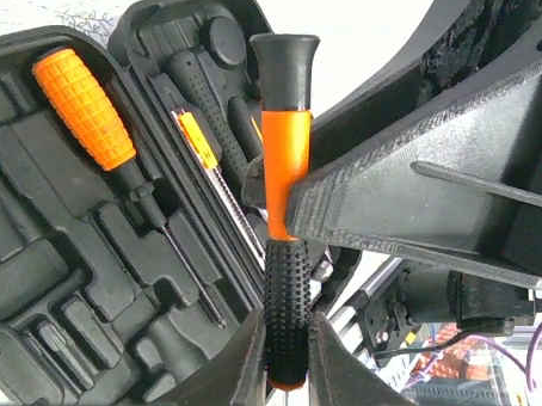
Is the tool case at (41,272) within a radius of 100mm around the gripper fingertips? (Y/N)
N
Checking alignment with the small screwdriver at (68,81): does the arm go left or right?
left
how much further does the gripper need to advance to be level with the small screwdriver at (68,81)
13.8cm
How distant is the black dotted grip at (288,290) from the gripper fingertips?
3.0cm
